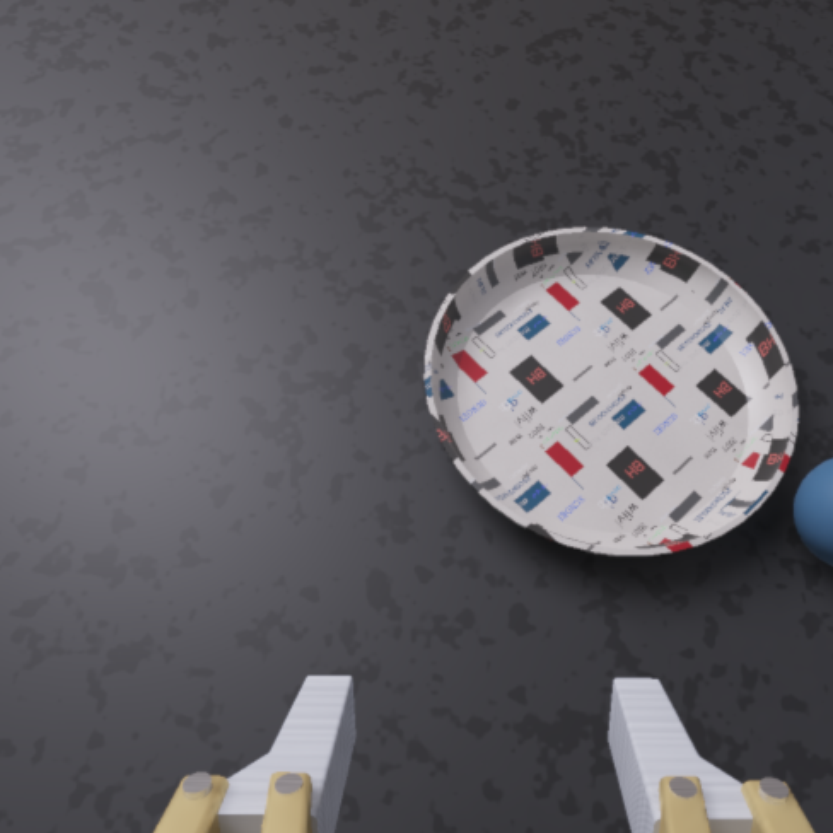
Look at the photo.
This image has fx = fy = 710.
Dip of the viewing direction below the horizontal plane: 62 deg
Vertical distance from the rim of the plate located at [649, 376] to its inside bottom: 0.014 meters
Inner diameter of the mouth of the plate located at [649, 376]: 0.132 meters
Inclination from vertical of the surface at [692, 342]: 90 deg
